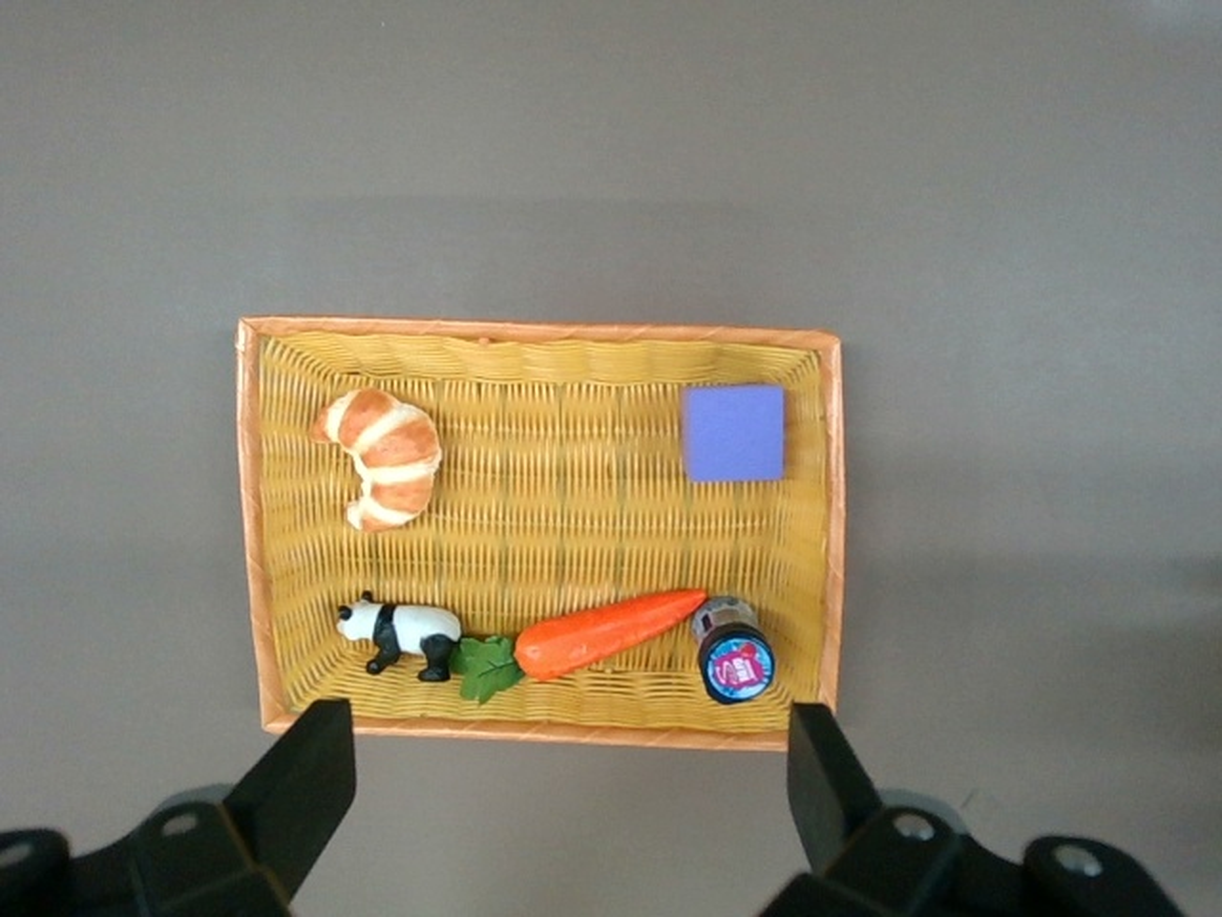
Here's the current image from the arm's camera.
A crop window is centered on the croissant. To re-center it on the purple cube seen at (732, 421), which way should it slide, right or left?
right

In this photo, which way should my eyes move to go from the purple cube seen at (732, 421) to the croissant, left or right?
left

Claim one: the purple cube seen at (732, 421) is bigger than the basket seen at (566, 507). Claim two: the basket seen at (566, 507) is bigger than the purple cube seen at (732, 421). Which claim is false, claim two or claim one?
claim one

